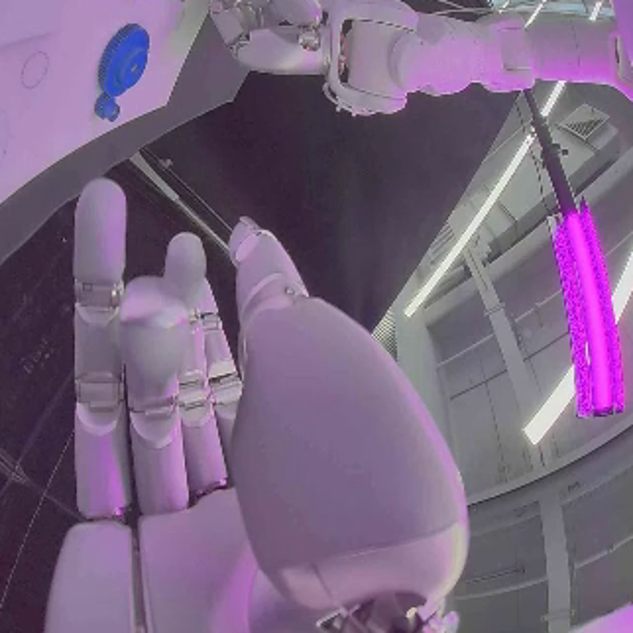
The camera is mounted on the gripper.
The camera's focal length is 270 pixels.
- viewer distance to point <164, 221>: 764 millimeters
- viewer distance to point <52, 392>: 441 millimeters
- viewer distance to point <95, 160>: 227 millimeters
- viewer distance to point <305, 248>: 1313 millimeters
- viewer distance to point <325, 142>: 1081 millimeters
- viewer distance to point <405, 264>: 1493 millimeters
